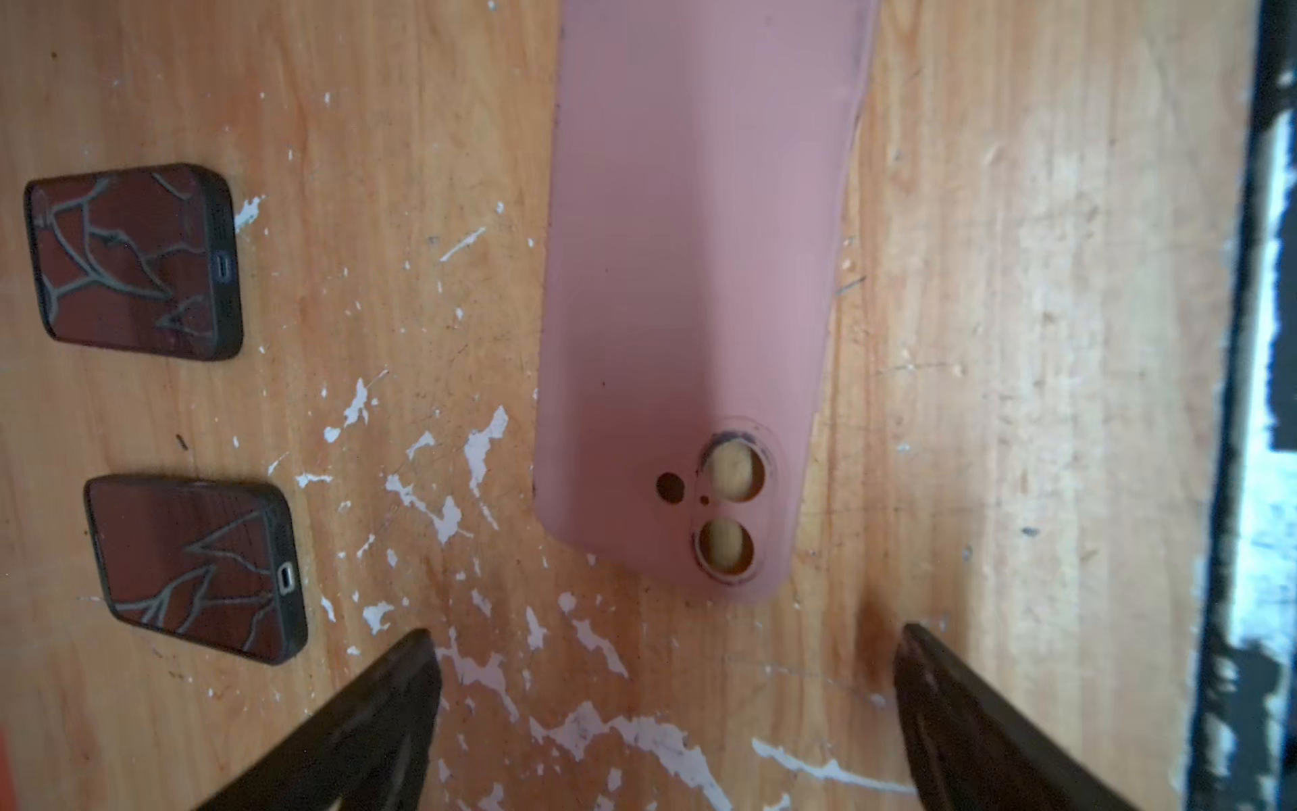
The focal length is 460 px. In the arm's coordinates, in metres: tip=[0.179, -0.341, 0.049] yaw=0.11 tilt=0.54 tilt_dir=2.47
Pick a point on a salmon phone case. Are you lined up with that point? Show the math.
Salmon phone case: pixel (709, 94)
Going straight down, the gripper lands at: (703, 575)
Error right in the picture ≈ 0.002 m
Error up in the picture ≈ 0.117 m
Picture right, in the arm's axes = (cos(yaw), sin(yaw)) = (cos(0.11), sin(0.11)) = (0.994, 0.110)
Picture up, in the arm's axes = (-sin(yaw), cos(yaw)) = (-0.110, 0.994)
Move = error right · picture right + error up · picture up = 0.002 · (0.994, 0.110) + 0.117 · (-0.110, 0.994) = (-0.011, 0.117) m
Target = tip + move = (0.179, -0.341) + (-0.011, 0.117) = (0.168, -0.224) m
Distance to move = √((-0.011)² + 0.117²) = 0.118 m
Lined up (within 0.02 m)? 0.118 ≥ 0.02, so no
